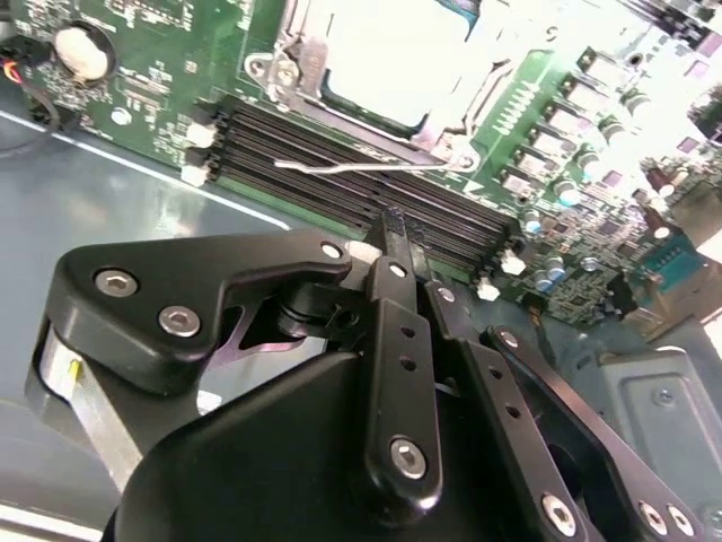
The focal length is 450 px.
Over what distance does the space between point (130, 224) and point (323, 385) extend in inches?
5.68

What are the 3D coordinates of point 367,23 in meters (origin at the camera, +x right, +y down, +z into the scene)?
(0.003, -0.085, 0.153)

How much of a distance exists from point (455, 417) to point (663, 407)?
0.136 meters

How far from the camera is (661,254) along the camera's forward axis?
206 millimetres

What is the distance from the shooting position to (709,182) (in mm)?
183

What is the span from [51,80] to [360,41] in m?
0.137

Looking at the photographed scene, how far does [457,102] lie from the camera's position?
0.169 m

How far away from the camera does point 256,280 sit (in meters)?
0.091

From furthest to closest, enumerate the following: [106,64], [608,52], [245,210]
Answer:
[245,210] > [106,64] > [608,52]

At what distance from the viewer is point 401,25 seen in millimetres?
152

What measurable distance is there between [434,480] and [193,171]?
16.9 cm

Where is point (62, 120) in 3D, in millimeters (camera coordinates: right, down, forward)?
(-132, -66, 198)

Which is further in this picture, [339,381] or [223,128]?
[223,128]

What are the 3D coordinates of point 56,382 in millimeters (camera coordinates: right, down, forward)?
(-51, 19, 74)

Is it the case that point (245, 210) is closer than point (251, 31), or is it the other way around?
point (251, 31)

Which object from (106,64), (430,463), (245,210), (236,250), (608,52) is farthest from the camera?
(245,210)

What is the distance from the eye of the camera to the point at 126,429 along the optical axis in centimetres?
6.3

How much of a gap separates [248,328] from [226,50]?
124 mm

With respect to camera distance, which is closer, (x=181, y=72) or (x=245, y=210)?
(x=181, y=72)

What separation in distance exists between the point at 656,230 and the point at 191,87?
0.206m

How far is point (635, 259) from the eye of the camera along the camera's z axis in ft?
0.702

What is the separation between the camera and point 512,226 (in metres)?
0.204

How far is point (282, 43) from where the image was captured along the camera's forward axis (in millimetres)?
163
